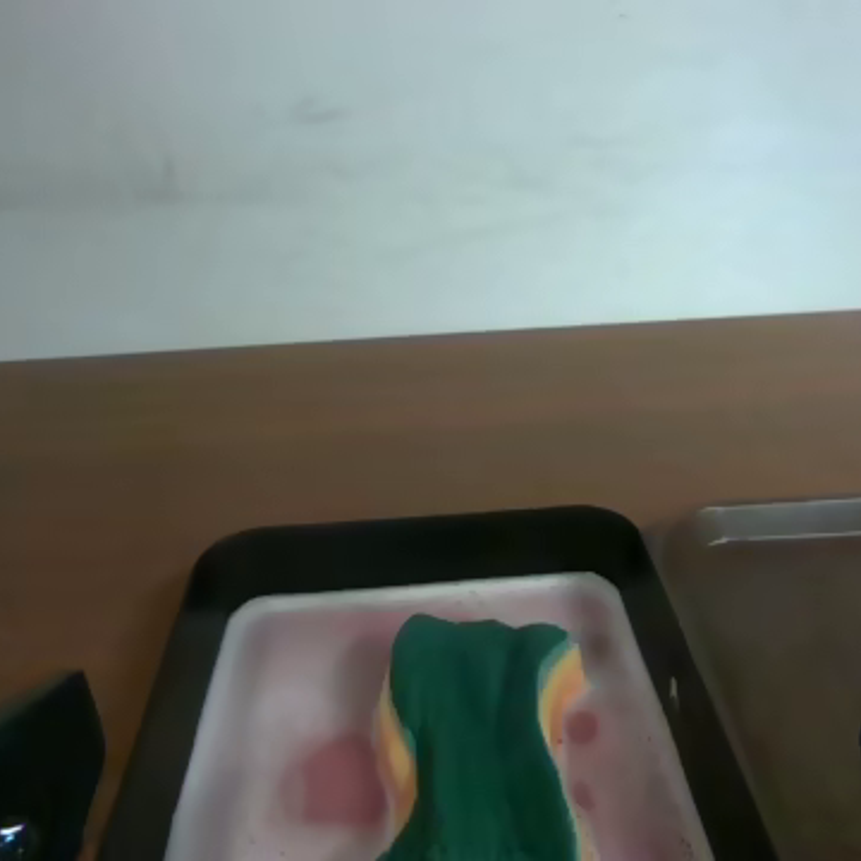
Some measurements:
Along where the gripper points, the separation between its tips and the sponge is 0.135m.
